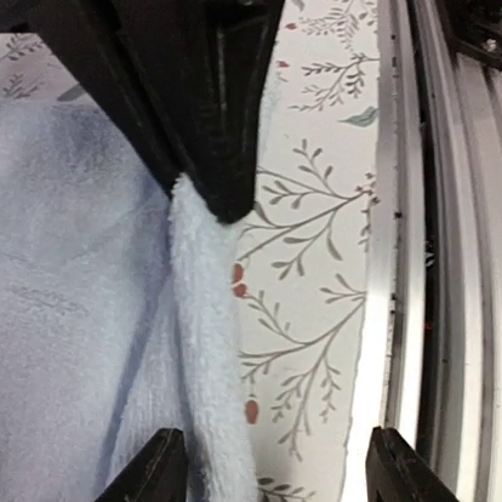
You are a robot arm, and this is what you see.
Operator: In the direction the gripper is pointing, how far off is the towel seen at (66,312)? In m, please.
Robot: 0.039 m.
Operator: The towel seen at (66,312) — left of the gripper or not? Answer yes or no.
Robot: Yes.
